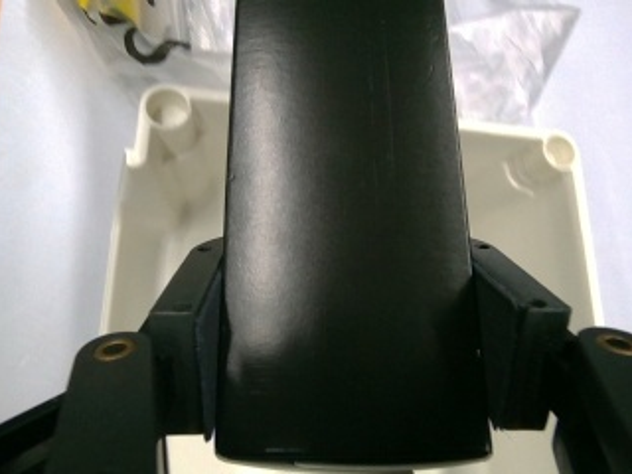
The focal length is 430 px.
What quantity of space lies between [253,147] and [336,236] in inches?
1.02

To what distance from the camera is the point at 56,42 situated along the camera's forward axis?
9.47 inches

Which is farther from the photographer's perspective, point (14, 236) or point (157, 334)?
point (14, 236)

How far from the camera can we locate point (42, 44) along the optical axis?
23.8cm

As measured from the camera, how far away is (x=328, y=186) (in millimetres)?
88

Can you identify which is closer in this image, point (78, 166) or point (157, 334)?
point (157, 334)

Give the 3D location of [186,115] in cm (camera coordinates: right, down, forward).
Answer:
(-5.2, -4.8, 16.9)

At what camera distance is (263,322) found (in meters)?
0.082

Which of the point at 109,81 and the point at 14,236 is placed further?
the point at 109,81

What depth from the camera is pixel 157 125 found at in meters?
0.166

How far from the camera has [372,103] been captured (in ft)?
0.304

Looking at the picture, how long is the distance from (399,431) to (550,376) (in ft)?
0.089

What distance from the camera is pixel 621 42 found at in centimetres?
34.7

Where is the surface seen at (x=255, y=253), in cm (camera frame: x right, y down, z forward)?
(-1.2, 0.3, 8.6)

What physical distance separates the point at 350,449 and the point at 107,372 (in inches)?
1.71

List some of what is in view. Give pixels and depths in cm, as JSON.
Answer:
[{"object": "cylinder", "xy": [344, 245], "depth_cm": 8.5}, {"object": "box", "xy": [123, 257], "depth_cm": 19.9}]

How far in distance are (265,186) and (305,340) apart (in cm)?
3.2

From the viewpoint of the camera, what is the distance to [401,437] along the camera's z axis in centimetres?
7.7
